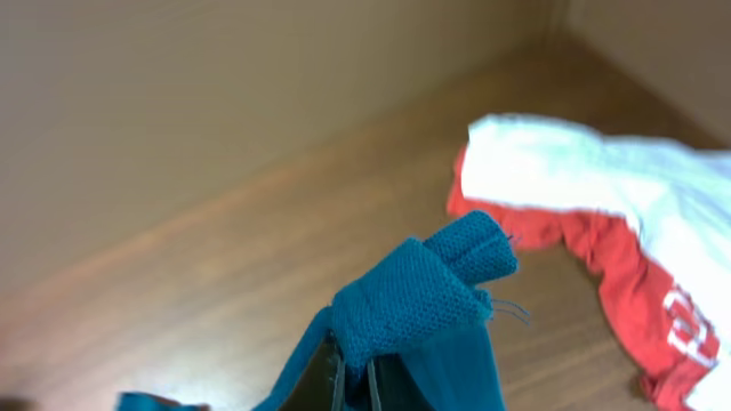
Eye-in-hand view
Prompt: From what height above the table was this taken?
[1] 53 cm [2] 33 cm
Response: [1]

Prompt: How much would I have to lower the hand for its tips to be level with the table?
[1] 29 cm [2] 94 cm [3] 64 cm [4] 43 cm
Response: [4]

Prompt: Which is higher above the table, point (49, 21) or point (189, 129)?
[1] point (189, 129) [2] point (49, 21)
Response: [2]

